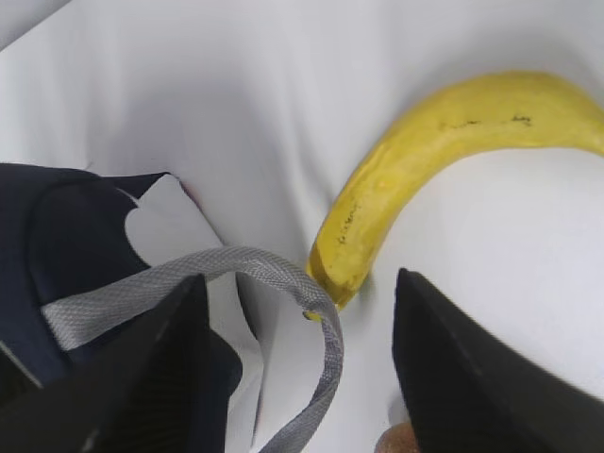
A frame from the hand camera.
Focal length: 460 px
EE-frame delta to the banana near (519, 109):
99 mm right, then 28 mm up, then 103 mm forward.
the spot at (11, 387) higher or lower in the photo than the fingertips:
Lower.
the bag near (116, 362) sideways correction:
32 mm left.
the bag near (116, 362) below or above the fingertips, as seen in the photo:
Below.
